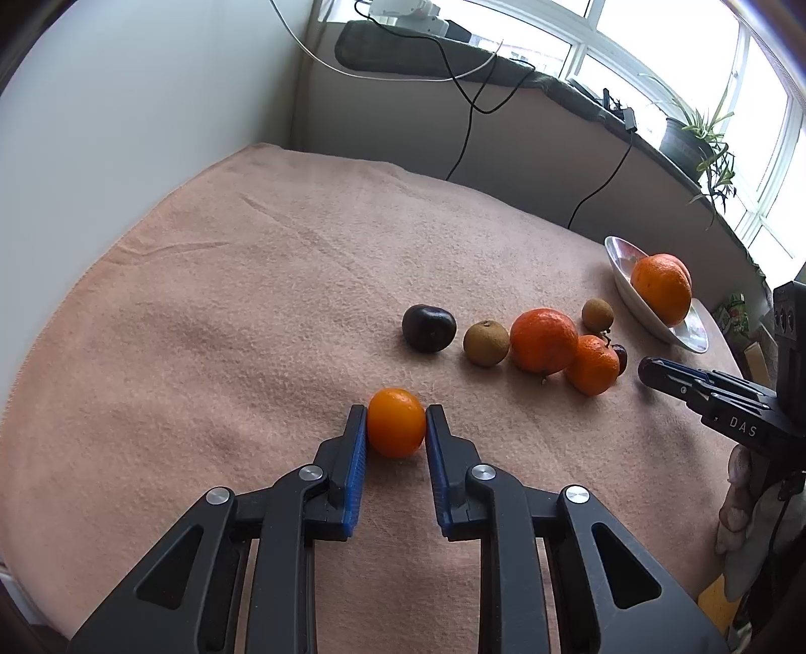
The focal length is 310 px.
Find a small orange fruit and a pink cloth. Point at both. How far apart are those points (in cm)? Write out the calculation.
Small orange fruit: at (396, 414), depth ~ 10.7 cm
Pink cloth: at (219, 343), depth ~ 13.2 cm
Difference across the image ~ 8.8 cm
Depth difference = 13.2 - 10.7 = 2.5 cm
Distance = sqrt(difference across the image**2 + depth difference**2) = sqrt(8.8**2 + 2.5**2) = 9.1 cm
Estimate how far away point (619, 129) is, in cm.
32.7
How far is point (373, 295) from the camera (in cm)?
17.9
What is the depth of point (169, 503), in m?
0.080
